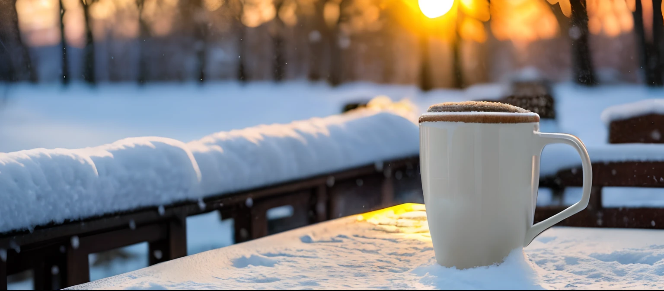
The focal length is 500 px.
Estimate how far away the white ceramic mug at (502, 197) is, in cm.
54.8
